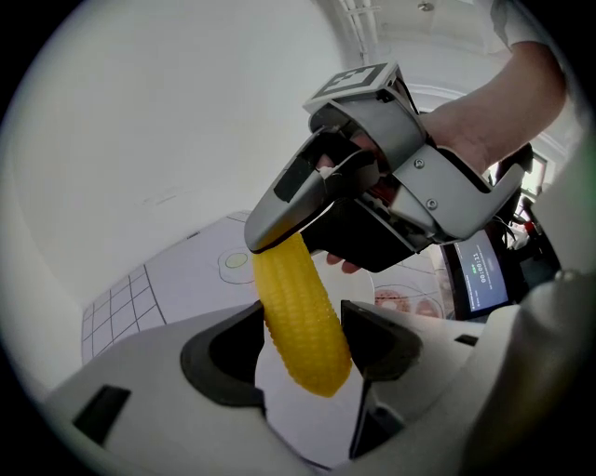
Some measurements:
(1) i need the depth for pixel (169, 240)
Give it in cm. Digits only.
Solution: 30.4
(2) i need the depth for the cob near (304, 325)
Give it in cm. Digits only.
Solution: 5.8
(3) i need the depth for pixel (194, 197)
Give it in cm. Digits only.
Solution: 34.8
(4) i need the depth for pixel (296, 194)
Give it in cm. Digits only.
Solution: 9.3
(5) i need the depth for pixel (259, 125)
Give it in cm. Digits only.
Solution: 46.9
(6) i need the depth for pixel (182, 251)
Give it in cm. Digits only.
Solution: 29.0
